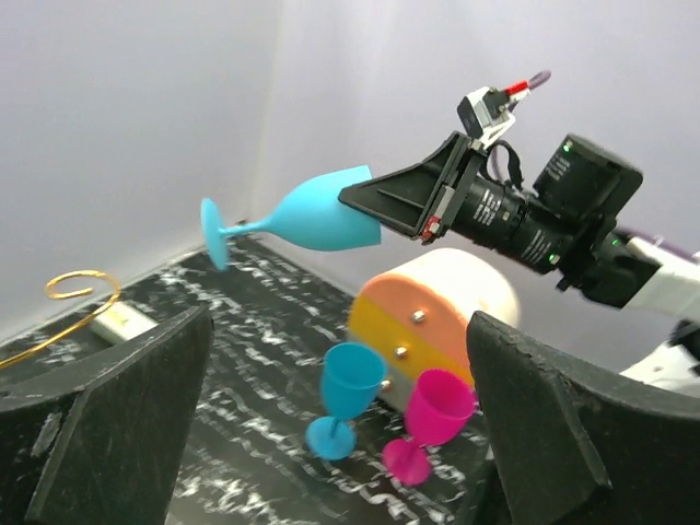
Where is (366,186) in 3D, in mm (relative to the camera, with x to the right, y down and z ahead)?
(23, -73, 395)

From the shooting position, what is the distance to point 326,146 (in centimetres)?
92.1

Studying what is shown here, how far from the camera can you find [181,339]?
4.87 inches

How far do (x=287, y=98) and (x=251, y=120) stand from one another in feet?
0.315

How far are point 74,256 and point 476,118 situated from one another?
2.272ft

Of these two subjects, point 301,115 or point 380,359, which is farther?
point 301,115

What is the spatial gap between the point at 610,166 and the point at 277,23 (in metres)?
0.760

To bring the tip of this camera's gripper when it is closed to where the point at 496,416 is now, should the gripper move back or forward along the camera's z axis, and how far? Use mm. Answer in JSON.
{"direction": "back", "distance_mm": 28}

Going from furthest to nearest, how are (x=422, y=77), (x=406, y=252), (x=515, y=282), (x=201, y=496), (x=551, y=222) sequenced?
(x=406, y=252)
(x=515, y=282)
(x=422, y=77)
(x=201, y=496)
(x=551, y=222)

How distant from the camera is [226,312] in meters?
0.832

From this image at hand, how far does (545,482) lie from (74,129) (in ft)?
2.469

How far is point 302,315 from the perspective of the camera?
880mm

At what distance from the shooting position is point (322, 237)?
0.418 meters

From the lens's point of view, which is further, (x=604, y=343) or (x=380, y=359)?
(x=604, y=343)

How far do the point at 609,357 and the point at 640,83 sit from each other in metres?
0.478

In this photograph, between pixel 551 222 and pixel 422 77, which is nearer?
pixel 551 222

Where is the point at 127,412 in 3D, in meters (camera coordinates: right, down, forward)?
(-0.047, 0.032, 0.093)

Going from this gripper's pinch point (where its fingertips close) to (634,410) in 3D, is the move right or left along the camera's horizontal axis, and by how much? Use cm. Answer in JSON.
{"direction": "right", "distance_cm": 4.7}

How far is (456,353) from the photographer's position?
23.79 inches

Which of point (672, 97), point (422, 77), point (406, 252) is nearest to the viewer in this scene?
point (672, 97)

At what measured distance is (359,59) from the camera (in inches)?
31.59

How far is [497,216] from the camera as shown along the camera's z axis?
0.375m

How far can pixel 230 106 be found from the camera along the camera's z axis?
88.5 centimetres

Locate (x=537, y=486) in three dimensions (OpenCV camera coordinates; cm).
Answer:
(4.4, 5.0, 9.5)

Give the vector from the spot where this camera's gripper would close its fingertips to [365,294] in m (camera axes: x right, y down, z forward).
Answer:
(0.040, 0.028, 0.536)

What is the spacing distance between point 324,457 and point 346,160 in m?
0.577

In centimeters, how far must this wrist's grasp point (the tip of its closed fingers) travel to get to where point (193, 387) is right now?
5.1
